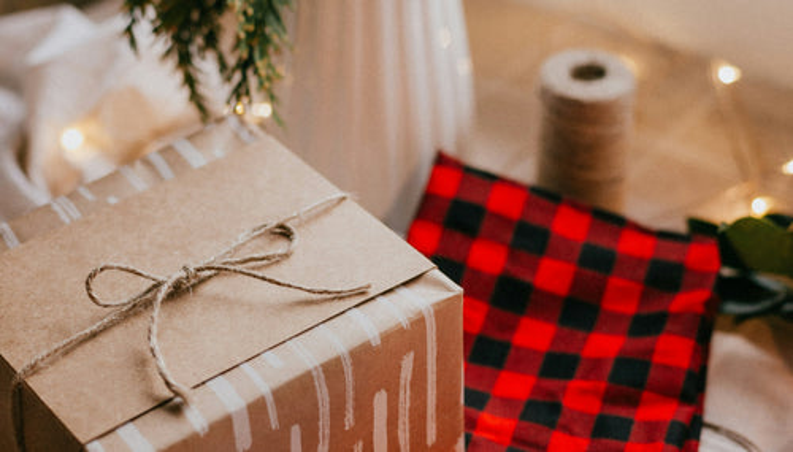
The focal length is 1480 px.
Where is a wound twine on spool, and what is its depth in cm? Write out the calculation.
Location: (586, 126)
Edges: (584, 49), (587, 202)
Apparent size = √((587 - 584)² + (202 - 49)²) = 153 px
Physical size ≈ 9.5 cm
Depth = focal length × physical size / apparent size = 1480 × 9.5 / 153 = 91.9 cm
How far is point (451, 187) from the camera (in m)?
0.91
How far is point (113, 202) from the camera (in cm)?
74.8
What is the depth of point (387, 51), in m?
0.88
